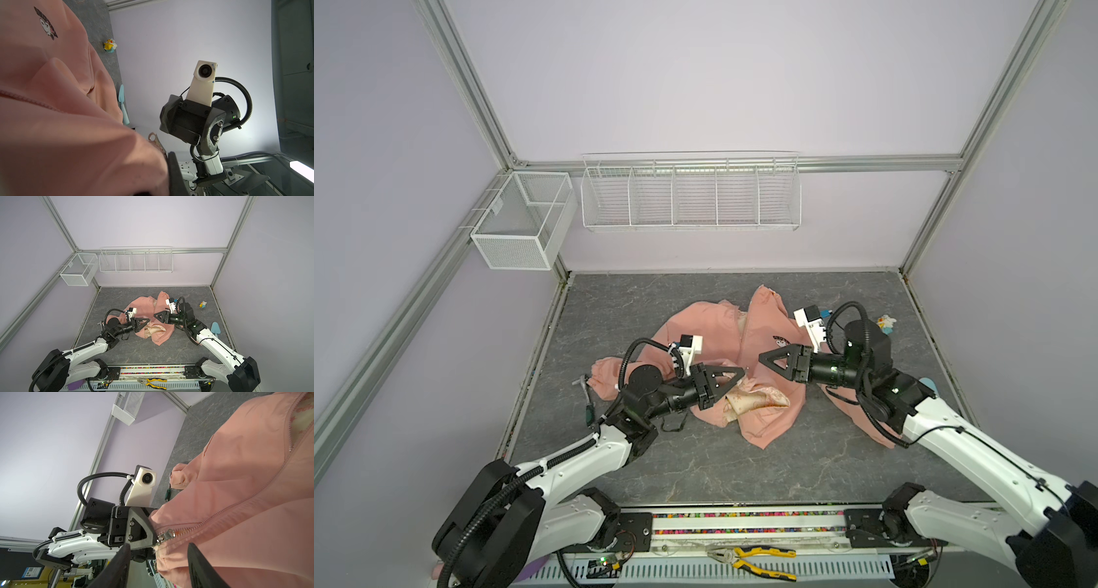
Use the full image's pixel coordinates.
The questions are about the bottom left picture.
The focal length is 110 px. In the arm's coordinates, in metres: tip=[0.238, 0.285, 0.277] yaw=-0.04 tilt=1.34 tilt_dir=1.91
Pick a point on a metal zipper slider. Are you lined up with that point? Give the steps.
Metal zipper slider: at (166, 535)
Where the gripper would land if it went straight down: (273, 563)
Gap right in the picture ≈ -0.026 m
Gap up in the picture ≈ 0.021 m
Picture right, in the arm's axes = (cos(yaw), sin(yaw)) = (cos(-0.04), sin(-0.04)) = (0.999, -0.040)
Picture up, in the arm's axes = (-sin(yaw), cos(yaw)) = (0.040, 0.999)
Move = gap right × picture right + gap up × picture up = -0.026 × (0.999, -0.040) + 0.021 × (0.040, 0.999) = (-0.025, 0.022) m
Target = tip + move = (0.238, 0.285) + (-0.025, 0.022) = (0.213, 0.307) m
Length of the move = √((-0.025)² + 0.022²) = 0.033 m
Lined up (within 0.02 m)? 0.033 ≥ 0.02, so no
